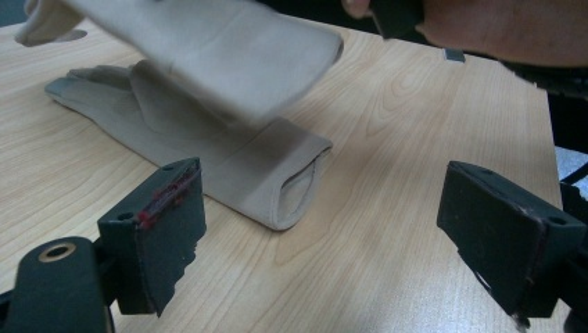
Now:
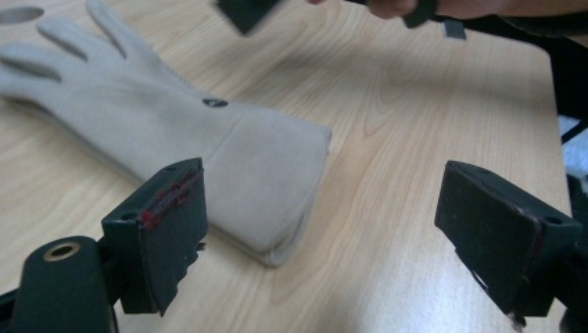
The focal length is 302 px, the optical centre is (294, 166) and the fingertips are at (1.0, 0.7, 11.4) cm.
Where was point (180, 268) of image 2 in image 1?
[199, 198]
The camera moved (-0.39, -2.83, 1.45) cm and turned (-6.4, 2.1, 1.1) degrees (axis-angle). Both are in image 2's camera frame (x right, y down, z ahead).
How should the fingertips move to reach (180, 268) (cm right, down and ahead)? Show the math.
Match in image 1: (199, 198)
Lens distortion: small
Without the rotation = (199, 198) rotated by (6.4, -2.1, -1.1) degrees = (188, 166)
Parallax in y = 166 - 268 = -102 px
Pixels from centre = 166 - 166 = 0 px
Depth = (focal length × move down - pixels from centre × move ahead) / parallax = (302 × (-2.83) - 0 × 1.45) / (-102) = (-854.66 - 0) / (-102) = -854.66 / (-102) = 8.4 cm
Right of the camera = (x - centre x) × depth / focal length = (180 - 294) × 8.4 / 302 = -3.2 cm
Down from the camera = (y - centre y) × depth / focal length = (268 - 166) × 8.4 / 302 = 2.8 cm
From the fingertips = (right, down, depth) - fingertips = (-3.2, 2.8, 8.4) - (1.0, 0.7, 11.4) = (-4.2, 2.1, -3.0) cm
If I closed now, would that point be between the fingertips? maybe
